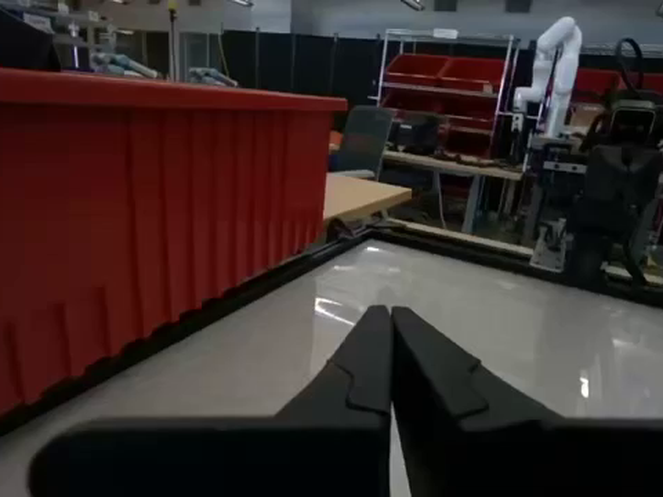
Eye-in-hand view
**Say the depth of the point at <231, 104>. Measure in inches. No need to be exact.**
about 16 in

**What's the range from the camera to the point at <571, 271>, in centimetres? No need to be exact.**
about 68 cm

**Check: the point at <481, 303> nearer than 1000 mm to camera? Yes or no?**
yes

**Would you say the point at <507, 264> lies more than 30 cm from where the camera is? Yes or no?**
yes

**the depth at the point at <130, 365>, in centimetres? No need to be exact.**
about 41 cm

